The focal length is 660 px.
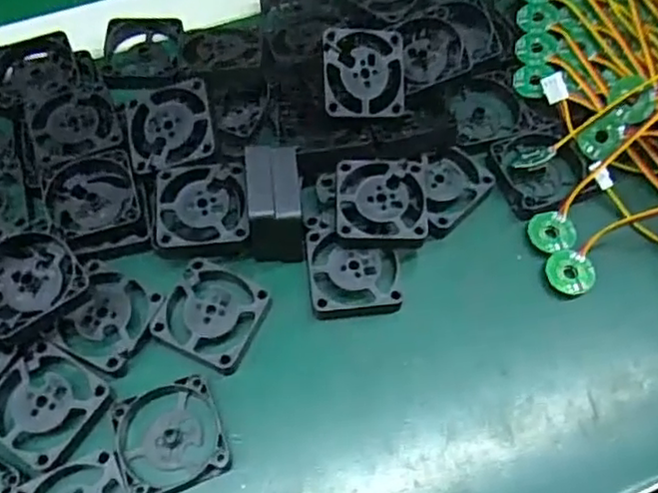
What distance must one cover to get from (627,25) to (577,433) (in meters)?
0.203

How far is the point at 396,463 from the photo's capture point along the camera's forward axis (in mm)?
275

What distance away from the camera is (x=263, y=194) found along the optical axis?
0.274 metres

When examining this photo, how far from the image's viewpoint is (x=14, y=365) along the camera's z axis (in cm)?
26.8

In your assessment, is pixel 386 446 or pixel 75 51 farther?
pixel 75 51

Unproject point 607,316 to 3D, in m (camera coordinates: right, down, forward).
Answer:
(0.124, 0.031, 0.292)

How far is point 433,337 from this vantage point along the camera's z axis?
296 mm

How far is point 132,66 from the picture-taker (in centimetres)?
35.1

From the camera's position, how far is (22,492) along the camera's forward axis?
247 mm

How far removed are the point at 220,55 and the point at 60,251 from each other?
0.119m

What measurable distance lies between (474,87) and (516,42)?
33 mm

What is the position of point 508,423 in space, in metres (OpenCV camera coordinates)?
(0.075, 0.074, 0.277)

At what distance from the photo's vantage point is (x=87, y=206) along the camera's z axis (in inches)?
11.82

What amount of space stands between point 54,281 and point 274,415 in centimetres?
10.8

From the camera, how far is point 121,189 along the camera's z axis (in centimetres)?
30.3

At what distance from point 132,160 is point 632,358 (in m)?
0.239

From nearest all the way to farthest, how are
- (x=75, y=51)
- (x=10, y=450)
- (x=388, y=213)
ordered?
(x=10, y=450)
(x=388, y=213)
(x=75, y=51)

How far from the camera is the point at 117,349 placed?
0.896 feet

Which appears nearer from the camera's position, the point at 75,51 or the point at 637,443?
the point at 637,443

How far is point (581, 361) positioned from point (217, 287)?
162 mm

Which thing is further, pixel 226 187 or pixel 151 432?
pixel 226 187

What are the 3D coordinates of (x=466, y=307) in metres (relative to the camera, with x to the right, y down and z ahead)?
(0.063, 0.028, 0.300)

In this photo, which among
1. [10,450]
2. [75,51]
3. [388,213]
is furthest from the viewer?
[75,51]
